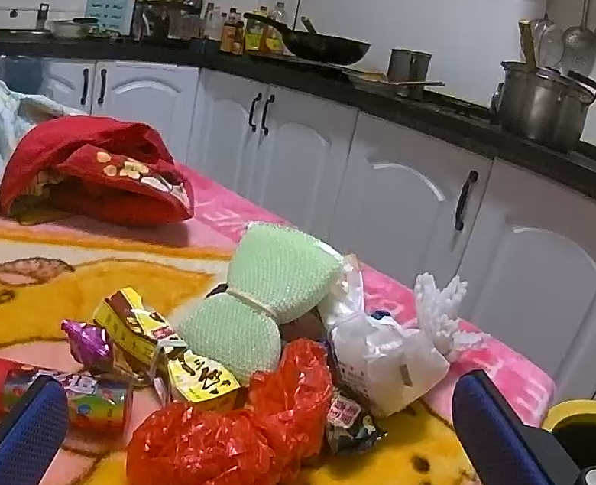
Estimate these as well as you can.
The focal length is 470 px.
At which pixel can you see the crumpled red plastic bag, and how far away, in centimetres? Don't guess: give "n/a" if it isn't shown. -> 232,449, 20 cm
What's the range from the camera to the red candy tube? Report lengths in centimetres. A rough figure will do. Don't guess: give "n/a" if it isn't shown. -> About 23 cm.
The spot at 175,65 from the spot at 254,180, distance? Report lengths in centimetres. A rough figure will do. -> 57 cm or so.
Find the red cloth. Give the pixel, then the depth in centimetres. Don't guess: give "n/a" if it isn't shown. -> 102,174, 46 cm
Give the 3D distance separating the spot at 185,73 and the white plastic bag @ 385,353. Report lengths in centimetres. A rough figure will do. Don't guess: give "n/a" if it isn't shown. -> Somewhere around 163 cm.
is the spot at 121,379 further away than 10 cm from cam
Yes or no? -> yes
